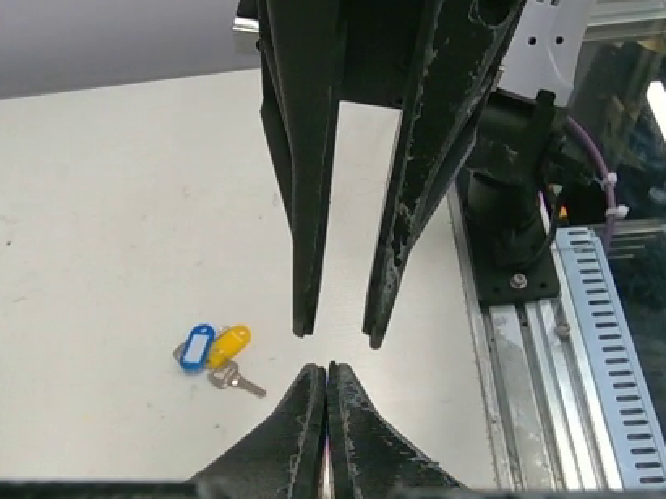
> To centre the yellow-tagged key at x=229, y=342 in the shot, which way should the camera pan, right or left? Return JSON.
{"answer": "left"}
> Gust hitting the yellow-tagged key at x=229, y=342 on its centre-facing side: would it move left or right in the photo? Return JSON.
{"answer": "left"}
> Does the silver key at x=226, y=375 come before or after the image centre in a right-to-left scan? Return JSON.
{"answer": "after"}
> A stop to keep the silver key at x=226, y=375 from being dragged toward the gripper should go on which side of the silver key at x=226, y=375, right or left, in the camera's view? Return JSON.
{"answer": "right"}
